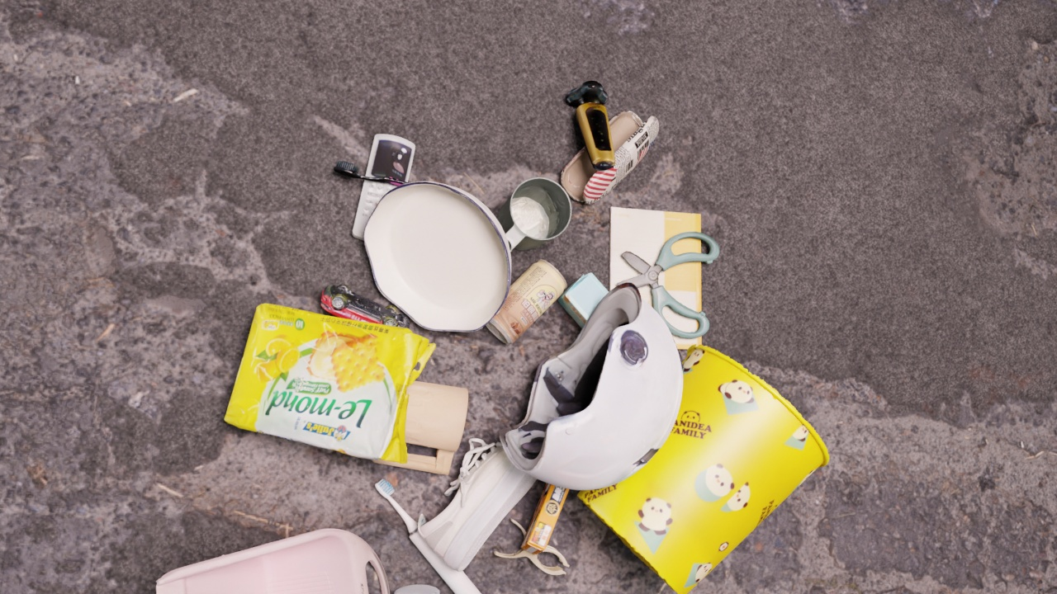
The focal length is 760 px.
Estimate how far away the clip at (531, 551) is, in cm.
102.3
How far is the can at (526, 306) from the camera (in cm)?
103.8
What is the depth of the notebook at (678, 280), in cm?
111.5
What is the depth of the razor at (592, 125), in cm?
105.6
